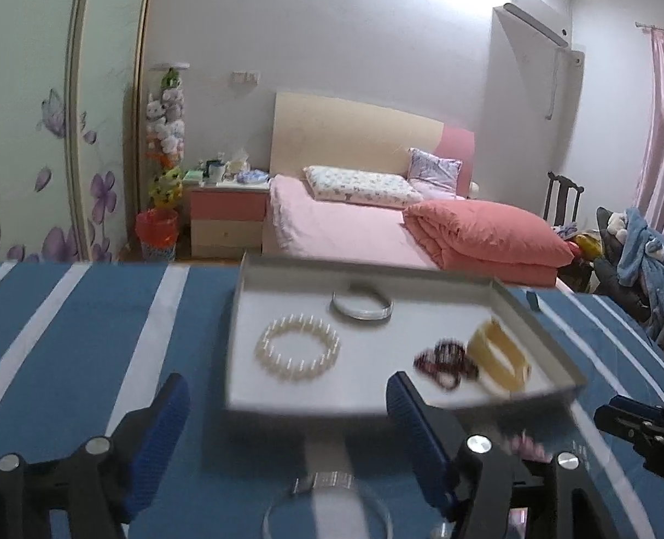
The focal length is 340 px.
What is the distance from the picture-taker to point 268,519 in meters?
0.142

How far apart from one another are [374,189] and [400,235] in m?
0.427

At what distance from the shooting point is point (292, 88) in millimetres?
1926

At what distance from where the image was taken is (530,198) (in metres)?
2.683

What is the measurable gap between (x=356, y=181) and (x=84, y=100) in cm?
149.9

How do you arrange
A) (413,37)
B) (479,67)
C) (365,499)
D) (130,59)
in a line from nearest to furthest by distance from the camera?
(365,499), (130,59), (413,37), (479,67)

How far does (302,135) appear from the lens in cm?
201.8

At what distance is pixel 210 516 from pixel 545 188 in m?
3.437

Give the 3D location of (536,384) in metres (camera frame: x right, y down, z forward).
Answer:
(0.213, 0.110, 0.282)

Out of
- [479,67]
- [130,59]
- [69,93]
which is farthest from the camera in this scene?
[479,67]

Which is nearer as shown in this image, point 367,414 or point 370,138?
point 367,414

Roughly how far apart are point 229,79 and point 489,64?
6.391ft

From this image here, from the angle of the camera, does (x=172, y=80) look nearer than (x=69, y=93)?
No

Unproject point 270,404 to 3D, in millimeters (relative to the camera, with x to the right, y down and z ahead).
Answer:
(-42, 94, 218)

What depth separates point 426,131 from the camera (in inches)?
85.45

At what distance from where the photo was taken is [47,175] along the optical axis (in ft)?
2.876

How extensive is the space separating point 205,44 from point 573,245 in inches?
108.61

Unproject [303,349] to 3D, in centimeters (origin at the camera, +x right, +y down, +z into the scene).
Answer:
(-2.3, 6.7, 27.7)

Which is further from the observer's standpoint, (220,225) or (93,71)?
(220,225)

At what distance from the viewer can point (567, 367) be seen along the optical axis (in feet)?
0.900

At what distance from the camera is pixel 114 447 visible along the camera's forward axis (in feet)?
0.196

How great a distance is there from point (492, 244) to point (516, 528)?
3.903 ft

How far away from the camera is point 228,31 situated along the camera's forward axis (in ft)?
5.411
